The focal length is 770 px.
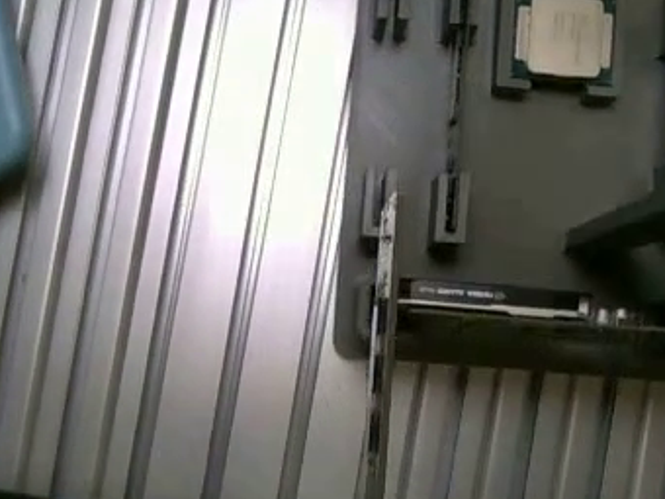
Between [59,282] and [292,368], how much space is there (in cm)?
13.0

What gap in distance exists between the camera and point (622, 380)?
40.6 cm

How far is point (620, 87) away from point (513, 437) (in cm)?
18.6

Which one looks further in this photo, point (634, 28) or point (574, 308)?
point (634, 28)

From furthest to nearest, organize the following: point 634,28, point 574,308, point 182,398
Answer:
point 634,28 > point 182,398 > point 574,308

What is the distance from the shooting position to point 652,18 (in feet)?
1.391

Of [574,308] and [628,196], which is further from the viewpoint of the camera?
[628,196]

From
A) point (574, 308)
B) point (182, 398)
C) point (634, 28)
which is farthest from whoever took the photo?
point (634, 28)

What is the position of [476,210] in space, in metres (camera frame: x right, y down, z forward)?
(0.073, -0.019, 0.401)

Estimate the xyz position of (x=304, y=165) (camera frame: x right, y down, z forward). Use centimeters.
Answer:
(-1.5, -4.3, 41.1)

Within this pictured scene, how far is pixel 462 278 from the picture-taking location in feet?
1.292

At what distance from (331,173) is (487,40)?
0.345ft

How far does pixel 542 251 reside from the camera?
0.400m

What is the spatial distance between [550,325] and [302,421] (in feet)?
0.444

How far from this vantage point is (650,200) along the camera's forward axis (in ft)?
1.018

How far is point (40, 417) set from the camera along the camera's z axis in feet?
1.252

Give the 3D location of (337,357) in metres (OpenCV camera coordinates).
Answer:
(0.003, 0.056, 0.398)

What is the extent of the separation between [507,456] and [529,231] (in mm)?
117

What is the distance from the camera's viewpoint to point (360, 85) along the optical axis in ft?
1.346

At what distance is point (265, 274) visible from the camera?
402mm

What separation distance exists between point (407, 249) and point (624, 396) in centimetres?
14.0

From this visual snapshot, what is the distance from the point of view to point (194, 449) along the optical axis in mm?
385
